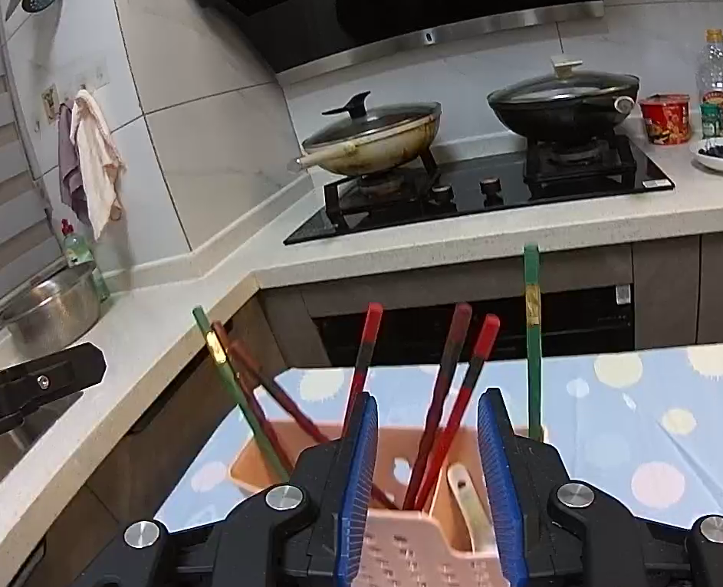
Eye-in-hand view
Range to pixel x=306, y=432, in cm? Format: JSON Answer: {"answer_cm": 30.6}
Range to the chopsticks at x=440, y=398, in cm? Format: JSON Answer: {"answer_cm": 25.5}
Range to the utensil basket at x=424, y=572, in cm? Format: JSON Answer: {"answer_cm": 24.3}
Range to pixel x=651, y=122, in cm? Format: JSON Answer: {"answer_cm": 91.1}
